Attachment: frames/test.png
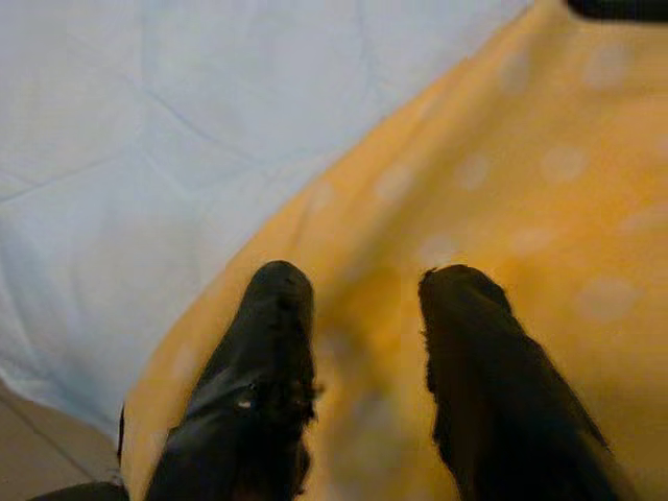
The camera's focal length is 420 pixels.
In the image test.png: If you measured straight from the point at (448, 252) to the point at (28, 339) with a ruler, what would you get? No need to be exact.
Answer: approximately 7 inches
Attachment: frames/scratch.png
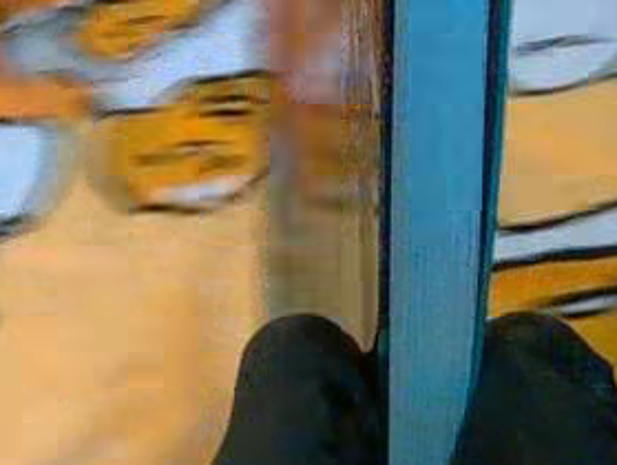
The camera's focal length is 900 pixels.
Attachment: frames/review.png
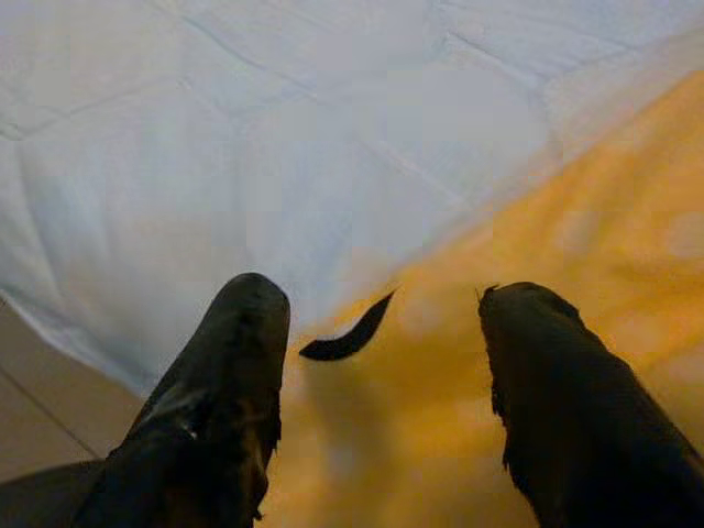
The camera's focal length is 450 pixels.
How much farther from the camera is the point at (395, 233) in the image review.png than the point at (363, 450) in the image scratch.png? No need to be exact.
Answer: 3 inches
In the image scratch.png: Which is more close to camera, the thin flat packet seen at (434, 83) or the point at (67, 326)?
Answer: the thin flat packet seen at (434, 83)
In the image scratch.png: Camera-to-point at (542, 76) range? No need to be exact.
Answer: approximately 16 inches
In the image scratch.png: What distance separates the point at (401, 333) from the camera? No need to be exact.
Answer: approximately 3 inches
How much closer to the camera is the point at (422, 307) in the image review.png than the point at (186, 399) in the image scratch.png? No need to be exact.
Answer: 7 inches
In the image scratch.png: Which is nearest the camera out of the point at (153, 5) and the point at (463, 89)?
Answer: the point at (463, 89)
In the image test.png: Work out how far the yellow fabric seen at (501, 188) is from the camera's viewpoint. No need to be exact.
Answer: approximately 5 inches
